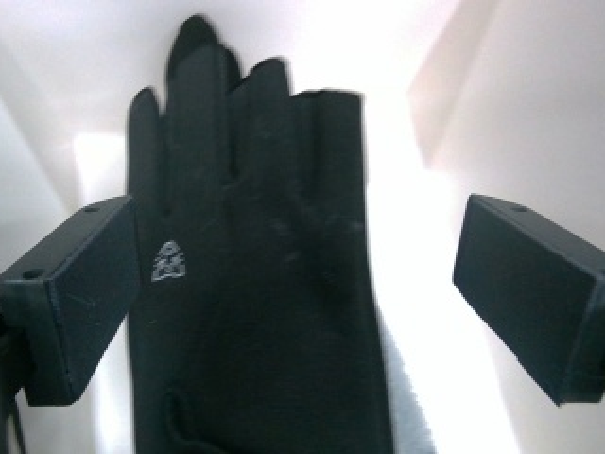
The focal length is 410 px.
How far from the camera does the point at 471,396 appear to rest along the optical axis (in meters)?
0.23

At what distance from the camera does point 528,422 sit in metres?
0.23

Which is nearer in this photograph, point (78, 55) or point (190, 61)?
point (78, 55)

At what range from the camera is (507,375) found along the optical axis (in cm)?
23.2

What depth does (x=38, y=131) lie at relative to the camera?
0.651 feet

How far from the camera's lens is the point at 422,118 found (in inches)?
10.77

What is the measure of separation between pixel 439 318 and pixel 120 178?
7.84 inches

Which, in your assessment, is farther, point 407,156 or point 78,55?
point 407,156

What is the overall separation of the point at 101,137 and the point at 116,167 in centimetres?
2.2

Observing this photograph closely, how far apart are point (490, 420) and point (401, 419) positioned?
49 mm

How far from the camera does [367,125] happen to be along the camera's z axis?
264mm

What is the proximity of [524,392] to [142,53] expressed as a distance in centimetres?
26.9

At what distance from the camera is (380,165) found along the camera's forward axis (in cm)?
25.8

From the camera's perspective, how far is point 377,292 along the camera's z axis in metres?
0.23

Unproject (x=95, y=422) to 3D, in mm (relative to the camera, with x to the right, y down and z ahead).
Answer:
(-100, 95, 190)

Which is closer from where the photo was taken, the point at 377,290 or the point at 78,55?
the point at 78,55

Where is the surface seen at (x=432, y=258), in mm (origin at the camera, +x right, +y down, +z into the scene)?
(75, 18, 247)

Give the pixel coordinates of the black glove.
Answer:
(259,284)
